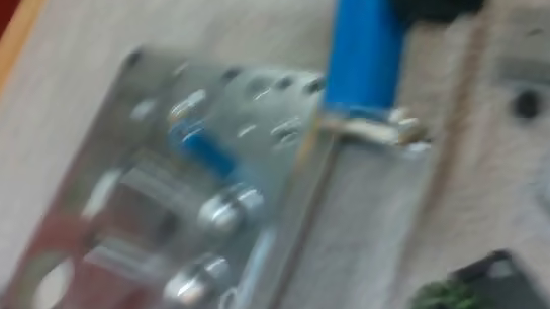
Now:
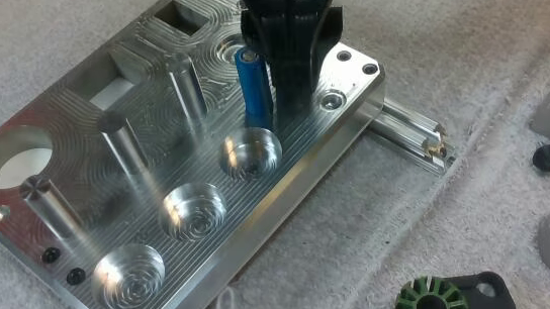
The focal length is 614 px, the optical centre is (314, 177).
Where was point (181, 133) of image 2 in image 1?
[164, 215]
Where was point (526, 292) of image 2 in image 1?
[542, 254]
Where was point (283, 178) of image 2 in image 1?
[268, 230]
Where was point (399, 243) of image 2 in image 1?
[406, 245]
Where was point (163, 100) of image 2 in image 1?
[141, 190]
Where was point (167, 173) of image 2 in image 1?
[165, 262]
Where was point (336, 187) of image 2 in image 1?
[331, 207]
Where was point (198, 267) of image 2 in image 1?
out of view
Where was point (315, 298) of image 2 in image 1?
out of view
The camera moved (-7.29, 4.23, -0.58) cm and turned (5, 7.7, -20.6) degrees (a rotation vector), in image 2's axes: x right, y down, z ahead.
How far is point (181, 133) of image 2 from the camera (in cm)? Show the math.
Match in image 1: (164, 215)
Lens distortion: small
Corrected for the turn = (164, 215) rotated by (-5, -7.7, 20.6) degrees = (60, 198)
Shift in x = 60 − 181 = -121 px
Pixels from centre = 60 − 314 = -254 px
Depth = (focal length × move right − pixels from centre × move ahead) / shift = (614 × (-7.29) − (-254) × (-0.58)) / (-121) = (-4476.06 − 147.32) / (-121) = -4623.38 / (-121) = 38.2 cm
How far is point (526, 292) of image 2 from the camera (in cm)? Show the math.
Match in image 1: (542, 254)
Lens distortion: small
Corrected for the turn = (542, 254) rotated by (-5, -7.7, 20.6) degrees = (407, 364)
Shift in x = 407 − 526 = -119 px
Pixels from centre = 407 − 314 = 93 px
Depth = (focal length × move right − pixels from centre × move ahead) / shift = (614 × (-7.29) − 93 × (-0.58)) / (-119) = (-4476.06 − (-53.94)) / (-119) = -4422.12 / (-119) = 37.2 cm
